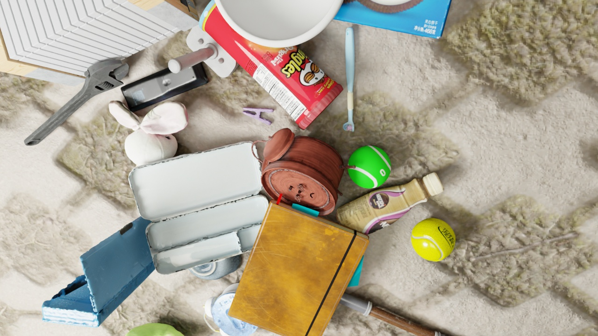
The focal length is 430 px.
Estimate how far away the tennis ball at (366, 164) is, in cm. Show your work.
Edges: (347, 168), (391, 168)
Real size across the line of sight ≈ 6.6 cm
Size in the image = 391 − 347 = 44 px
Depth = focal length × real size ÷ size in the image = 430 × 6.6 ÷ 44 = 64.5 cm
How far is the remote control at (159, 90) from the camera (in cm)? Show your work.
Edges: (125, 99), (204, 68)
Real size across the line of sight ≈ 13.8 cm
Size in the image = √((204 − 125)² + (99 − 68)²) = 85 px
Depth = focal length × real size ÷ size in the image = 430 × 13.8 ÷ 85 = 69.8 cm
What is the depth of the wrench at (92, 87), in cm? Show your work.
Edges: (24, 140), (129, 67)
Real size across the line of sight ≈ 21.3 cm
Size in the image = √((129 − 24)² + (140 − 67)²) = 128 px
Depth = focal length × real size ÷ size in the image = 430 × 21.3 ÷ 128 = 71.6 cm
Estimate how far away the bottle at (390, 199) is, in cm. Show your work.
Edges: (341, 224), (439, 178)
Real size across the line of sight ≈ 16.8 cm
Size in the image = √((439 − 341)² + (224 − 178)²) = 108 px
Depth = focal length × real size ÷ size in the image = 430 × 16.8 ÷ 108 = 66.9 cm
